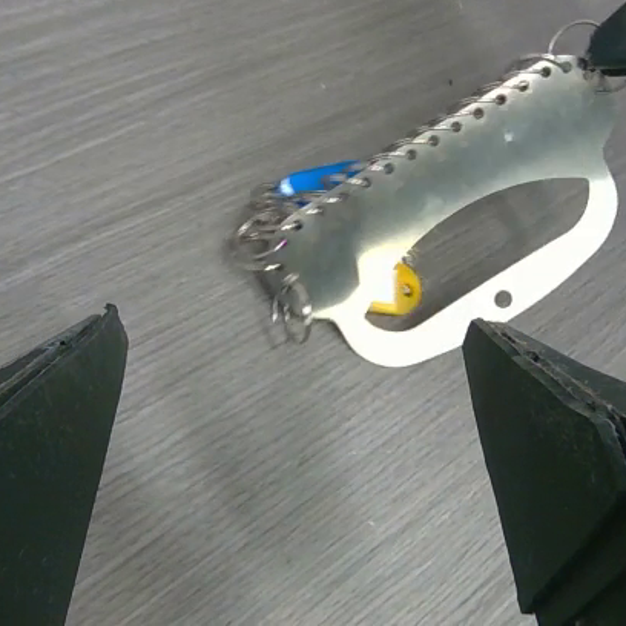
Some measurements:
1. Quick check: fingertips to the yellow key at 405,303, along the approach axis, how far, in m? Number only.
0.065
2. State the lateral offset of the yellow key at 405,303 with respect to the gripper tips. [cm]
4.2 right
